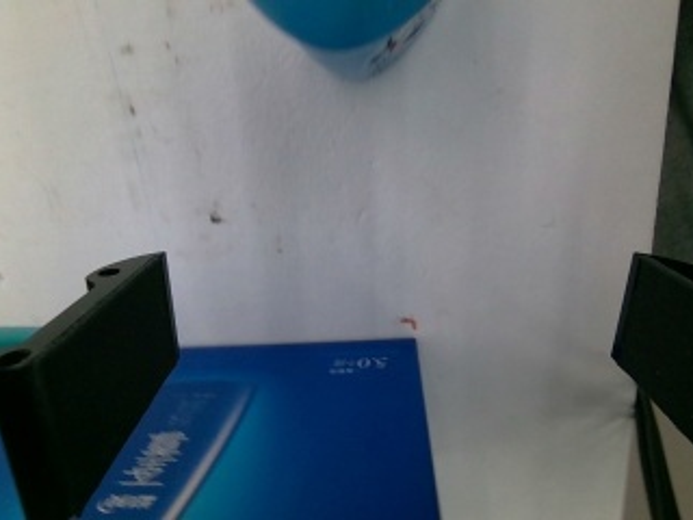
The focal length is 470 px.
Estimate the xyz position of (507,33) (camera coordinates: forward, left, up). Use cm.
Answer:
(24.3, -8.4, 11.8)

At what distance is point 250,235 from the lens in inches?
11.37

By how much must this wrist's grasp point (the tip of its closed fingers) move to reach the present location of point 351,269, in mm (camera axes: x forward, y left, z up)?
(179, 8, 1)

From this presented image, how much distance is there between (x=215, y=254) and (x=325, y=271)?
70 mm

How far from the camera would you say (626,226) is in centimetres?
27.4

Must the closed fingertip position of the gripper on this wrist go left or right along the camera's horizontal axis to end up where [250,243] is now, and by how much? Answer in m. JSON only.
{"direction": "left", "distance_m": 0.071}

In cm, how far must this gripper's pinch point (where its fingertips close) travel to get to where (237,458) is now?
14.2

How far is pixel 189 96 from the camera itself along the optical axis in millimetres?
264

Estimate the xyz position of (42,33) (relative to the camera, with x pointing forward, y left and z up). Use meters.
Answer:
(0.257, 0.166, 0.123)

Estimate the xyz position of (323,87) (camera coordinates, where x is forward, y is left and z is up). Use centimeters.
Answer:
(25.8, 1.3, 9.4)

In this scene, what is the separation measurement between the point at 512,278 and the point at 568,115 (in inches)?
3.87

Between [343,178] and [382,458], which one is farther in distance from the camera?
[343,178]

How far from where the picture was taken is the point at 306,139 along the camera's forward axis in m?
0.268

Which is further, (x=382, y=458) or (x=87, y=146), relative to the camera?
(x=87, y=146)

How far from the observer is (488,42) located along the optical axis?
24.5cm

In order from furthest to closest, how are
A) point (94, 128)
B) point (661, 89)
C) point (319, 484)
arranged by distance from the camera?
point (94, 128) > point (661, 89) > point (319, 484)

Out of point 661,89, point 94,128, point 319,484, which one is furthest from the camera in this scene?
point 94,128

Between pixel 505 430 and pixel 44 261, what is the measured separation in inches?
12.94

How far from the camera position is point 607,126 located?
256mm

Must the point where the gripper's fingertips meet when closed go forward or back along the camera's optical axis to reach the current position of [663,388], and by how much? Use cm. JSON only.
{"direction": "back", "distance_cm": 2.9}

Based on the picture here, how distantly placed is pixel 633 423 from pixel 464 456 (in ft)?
0.385

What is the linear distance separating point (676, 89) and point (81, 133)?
0.347 meters

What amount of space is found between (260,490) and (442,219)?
173mm

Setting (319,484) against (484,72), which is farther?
(484,72)

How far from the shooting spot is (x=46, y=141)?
277 millimetres

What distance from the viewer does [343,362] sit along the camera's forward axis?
0.926 feet

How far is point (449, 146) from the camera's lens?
26.4 cm
